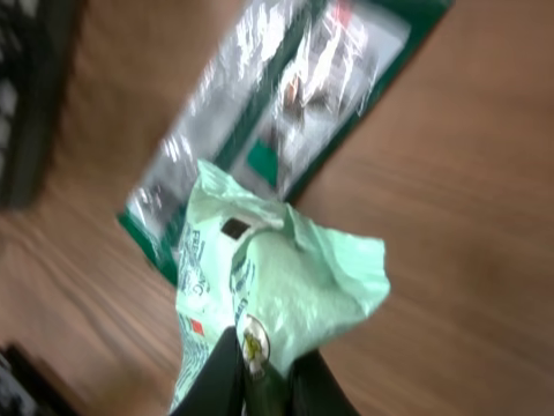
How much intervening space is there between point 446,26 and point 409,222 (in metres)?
0.125

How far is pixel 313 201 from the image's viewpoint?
274 mm

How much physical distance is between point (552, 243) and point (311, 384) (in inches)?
7.98

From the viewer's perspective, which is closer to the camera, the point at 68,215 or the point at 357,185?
the point at 357,185

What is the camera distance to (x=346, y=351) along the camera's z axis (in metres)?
0.259

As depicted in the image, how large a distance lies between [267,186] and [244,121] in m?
0.055

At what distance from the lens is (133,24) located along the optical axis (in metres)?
0.374

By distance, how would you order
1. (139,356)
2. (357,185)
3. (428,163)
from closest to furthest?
1. (428,163)
2. (357,185)
3. (139,356)

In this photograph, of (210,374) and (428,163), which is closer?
(210,374)

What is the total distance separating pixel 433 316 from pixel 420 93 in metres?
0.141

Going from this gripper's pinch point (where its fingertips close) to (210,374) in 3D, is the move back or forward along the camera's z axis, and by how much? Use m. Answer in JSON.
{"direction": "back", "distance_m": 0.028}

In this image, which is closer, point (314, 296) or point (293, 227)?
point (314, 296)

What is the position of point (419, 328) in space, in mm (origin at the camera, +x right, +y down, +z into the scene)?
(90, 76, 237)

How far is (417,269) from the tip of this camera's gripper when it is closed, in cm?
17.1

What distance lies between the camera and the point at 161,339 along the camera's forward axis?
0.343m

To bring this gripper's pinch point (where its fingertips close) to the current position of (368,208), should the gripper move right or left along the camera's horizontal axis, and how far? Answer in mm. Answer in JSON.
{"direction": "right", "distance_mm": 65}

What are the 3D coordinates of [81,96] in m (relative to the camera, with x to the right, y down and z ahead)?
(-0.219, -0.125, 0.411)

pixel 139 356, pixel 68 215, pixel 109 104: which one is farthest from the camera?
pixel 68 215

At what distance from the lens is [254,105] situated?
28.5 centimetres

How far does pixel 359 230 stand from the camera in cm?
25.7

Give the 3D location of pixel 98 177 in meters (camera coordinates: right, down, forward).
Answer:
(-0.190, -0.033, 0.393)

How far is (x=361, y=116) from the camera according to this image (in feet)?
0.844

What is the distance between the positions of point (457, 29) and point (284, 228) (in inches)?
8.12

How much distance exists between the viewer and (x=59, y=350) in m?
0.419

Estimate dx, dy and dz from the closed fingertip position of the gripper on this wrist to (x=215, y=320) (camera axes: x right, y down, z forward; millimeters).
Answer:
(-14, -4, 6)

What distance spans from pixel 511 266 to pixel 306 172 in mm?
137

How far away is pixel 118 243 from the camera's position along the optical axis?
375mm
